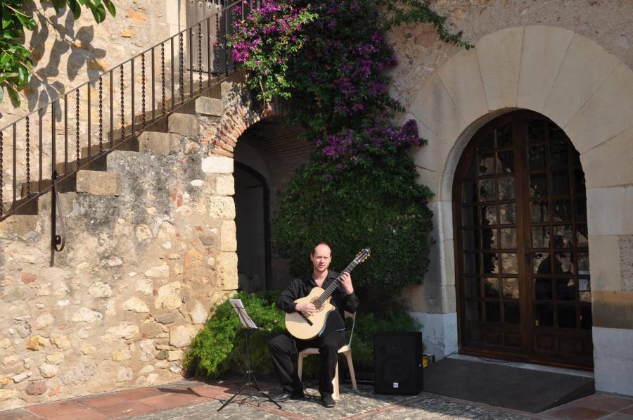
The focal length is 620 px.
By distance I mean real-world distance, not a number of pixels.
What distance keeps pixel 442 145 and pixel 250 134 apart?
2991 mm

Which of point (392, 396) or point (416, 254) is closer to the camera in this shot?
point (392, 396)

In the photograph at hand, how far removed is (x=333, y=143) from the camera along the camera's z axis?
271 inches

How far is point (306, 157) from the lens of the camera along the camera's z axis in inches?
333

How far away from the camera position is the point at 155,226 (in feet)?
20.6

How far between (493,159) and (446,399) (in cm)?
256

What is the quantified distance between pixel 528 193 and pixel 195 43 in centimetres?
464

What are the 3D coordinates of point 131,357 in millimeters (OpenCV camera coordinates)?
(-1805, 1439, 6039)

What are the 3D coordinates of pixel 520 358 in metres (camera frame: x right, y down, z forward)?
(2.03, 1.48, 6.17)

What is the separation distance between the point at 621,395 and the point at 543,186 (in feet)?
6.67

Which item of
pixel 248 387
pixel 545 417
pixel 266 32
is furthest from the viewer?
pixel 266 32

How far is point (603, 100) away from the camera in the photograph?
5.36 meters

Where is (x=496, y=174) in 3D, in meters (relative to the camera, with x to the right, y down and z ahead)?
(1.88, -0.37, 6.48)

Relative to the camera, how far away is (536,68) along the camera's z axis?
5.82 metres

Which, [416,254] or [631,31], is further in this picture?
[416,254]

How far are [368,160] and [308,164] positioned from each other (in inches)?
30.9

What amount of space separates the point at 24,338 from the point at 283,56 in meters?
4.05

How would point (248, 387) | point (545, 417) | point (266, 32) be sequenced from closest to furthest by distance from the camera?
point (545, 417)
point (248, 387)
point (266, 32)

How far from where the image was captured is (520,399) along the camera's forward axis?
514 centimetres

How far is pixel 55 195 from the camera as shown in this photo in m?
5.53

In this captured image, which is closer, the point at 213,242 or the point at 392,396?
the point at 392,396

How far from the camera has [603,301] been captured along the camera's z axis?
208 inches

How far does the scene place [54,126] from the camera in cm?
585
